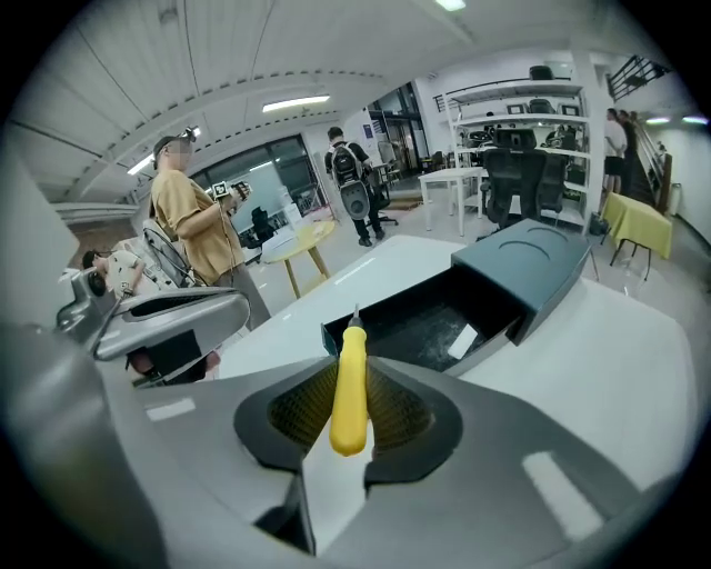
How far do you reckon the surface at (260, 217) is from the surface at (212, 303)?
Roughly 4.33m
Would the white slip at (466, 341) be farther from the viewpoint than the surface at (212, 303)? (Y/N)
Y
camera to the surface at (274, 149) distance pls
Roughly 3.43m
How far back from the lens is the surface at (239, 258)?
Roughly 0.83m
